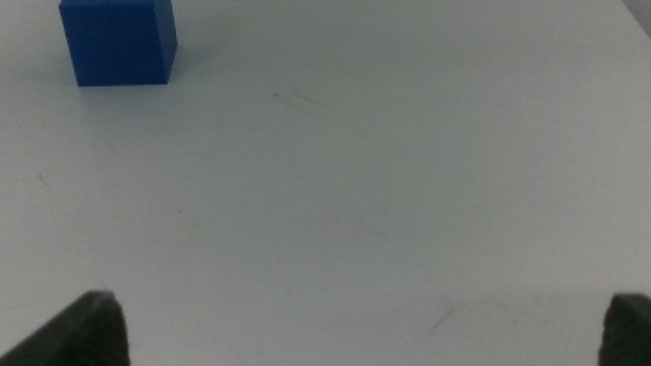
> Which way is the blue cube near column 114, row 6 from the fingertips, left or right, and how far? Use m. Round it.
left 0.12m
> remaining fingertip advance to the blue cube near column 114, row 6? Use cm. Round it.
about 32cm
